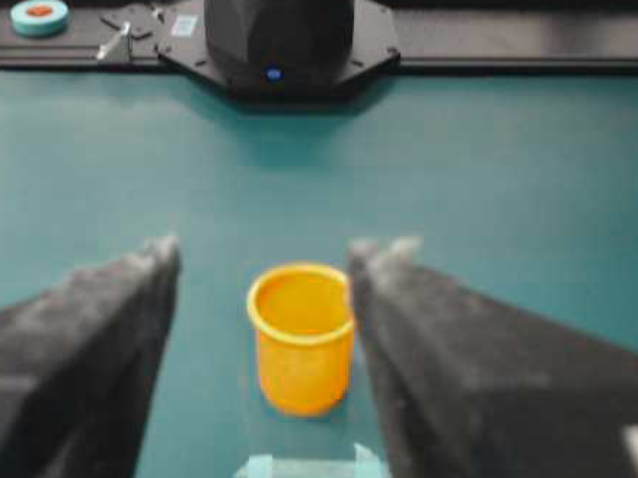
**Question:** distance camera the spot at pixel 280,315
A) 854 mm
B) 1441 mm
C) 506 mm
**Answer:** C)

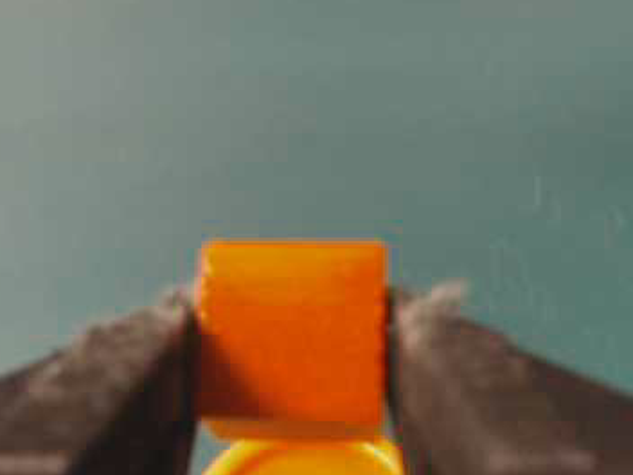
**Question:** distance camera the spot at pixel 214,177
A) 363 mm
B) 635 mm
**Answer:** A)

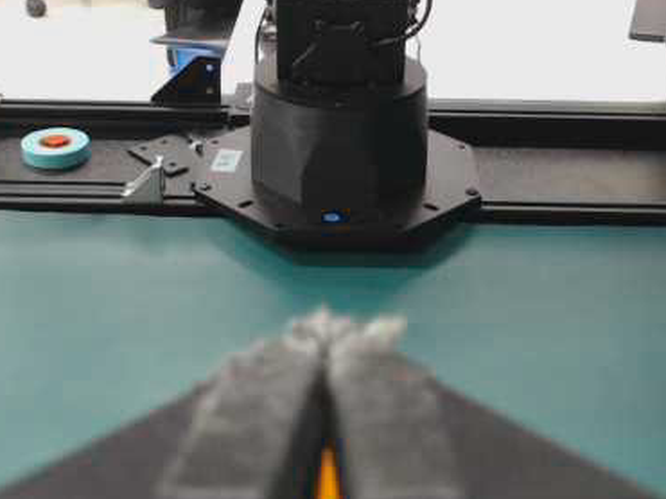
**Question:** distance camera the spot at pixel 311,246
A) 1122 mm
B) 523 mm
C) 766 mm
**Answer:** C)

